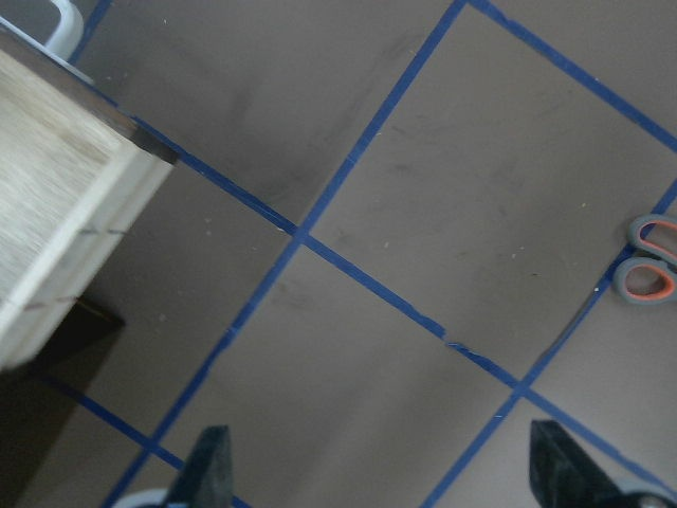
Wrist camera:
**Which is nearest the camera out of the spot at column 90, row 220 and the spot at column 396, row 370?**
spot at column 90, row 220

**How far does the camera sit from the spot at column 472, row 62? I need it in centimetres. Digits only.**
40.1

**How far does the spot at column 507, row 71 lie from the point of view of this shot? I need it in centimetres. Digits only.**
40.0

